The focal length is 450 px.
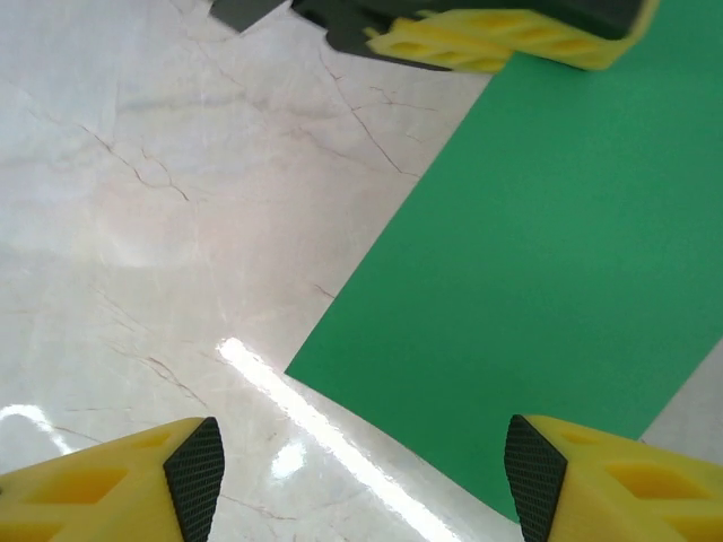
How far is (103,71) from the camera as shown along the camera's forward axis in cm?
20.4

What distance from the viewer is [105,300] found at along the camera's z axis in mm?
189

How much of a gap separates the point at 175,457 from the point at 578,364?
10.3 cm

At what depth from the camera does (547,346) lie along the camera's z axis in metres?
0.123

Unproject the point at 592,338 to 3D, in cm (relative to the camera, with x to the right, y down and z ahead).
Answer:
(6.5, 1.8, 12.0)

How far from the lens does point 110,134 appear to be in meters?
0.198

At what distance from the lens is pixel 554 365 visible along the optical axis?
12.2 centimetres

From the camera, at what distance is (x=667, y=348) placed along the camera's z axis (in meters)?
0.118

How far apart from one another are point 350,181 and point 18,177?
0.568 feet

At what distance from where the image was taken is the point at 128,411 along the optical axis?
0.589ft

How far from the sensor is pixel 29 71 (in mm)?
220

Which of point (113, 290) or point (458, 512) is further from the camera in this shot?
point (113, 290)

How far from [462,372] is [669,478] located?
6.5 centimetres

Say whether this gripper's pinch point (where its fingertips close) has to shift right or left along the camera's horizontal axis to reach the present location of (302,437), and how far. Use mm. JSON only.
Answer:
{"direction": "left", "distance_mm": 20}

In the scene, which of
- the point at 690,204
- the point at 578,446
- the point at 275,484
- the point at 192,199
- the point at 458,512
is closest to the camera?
the point at 578,446

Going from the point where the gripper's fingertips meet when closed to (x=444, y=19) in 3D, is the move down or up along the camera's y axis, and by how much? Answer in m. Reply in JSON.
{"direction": "up", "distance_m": 0.083}

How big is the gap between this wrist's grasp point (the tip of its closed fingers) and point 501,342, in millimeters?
54

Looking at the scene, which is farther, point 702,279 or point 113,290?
point 113,290

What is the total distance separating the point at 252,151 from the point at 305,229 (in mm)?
40

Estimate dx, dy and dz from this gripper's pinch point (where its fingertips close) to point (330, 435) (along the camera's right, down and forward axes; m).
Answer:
(-0.010, 0.021, 0.059)

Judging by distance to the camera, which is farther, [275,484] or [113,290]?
[113,290]

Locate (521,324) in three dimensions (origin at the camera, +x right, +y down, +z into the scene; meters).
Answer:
(0.046, 0.015, 0.125)

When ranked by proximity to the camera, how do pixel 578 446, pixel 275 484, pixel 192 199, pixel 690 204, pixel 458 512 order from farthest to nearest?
pixel 192 199
pixel 275 484
pixel 458 512
pixel 690 204
pixel 578 446

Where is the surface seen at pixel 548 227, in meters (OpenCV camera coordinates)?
(0.053, -0.012, 0.122)

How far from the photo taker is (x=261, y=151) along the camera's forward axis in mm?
172

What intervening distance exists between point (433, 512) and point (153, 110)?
192 mm

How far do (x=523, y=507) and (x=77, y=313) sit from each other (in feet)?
0.628
